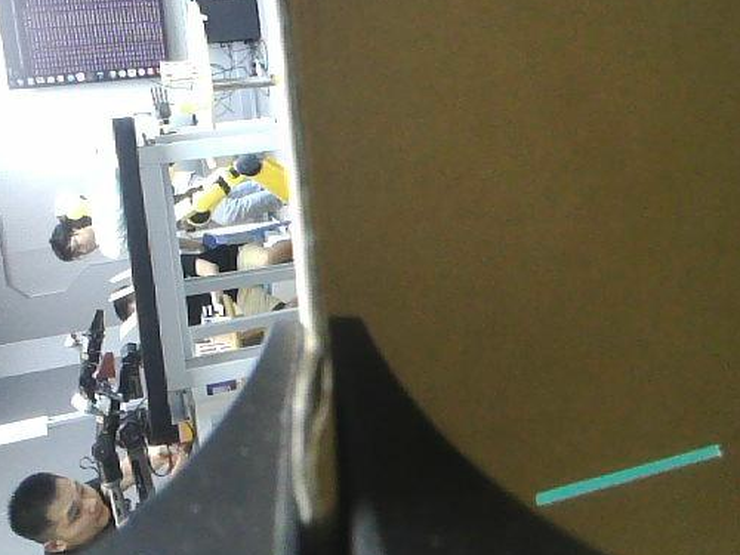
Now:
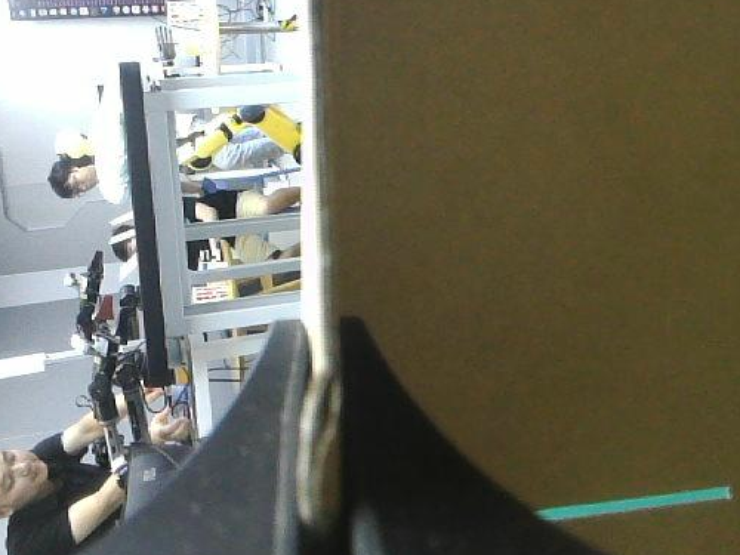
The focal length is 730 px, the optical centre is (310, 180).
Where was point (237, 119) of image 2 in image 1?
[234, 172]
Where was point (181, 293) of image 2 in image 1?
[182, 346]
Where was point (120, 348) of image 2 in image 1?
[122, 406]
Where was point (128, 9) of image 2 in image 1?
[123, 73]
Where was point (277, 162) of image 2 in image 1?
[276, 214]
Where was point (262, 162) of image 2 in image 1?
[262, 215]
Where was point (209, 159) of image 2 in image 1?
[207, 213]
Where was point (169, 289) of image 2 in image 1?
[170, 341]
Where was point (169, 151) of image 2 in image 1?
[165, 204]
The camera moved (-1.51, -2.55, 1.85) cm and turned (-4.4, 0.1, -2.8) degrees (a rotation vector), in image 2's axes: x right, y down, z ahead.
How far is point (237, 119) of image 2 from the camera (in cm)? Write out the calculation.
Match in image 1: (234, 172)
Lens distortion: small
With the camera's turn undone = (234, 172) rotated by (4.4, -0.1, 2.8) degrees = (234, 112)
Parallax in y = 112 - 119 = -7 px, too small to triangulate
Estimated depth: about 326.0 cm
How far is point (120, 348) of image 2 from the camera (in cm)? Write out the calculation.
Match in image 1: (122, 406)
Lens distortion: small
With the camera's turn undone = (122, 406) rotated by (4.4, -0.1, 2.8) degrees = (115, 337)
Parallax in y = 337 - 348 = -11 px
Pixels from centre = 337 - 180 = 157 px
Depth = (focal length * move down - pixels from centre * move ahead) / parallax = (730 * (-2.55) - 157 * 1.85) / (-11) = (-1861.5 - 290.45) / (-11) = -2151.95 / (-11) = 195.6 cm
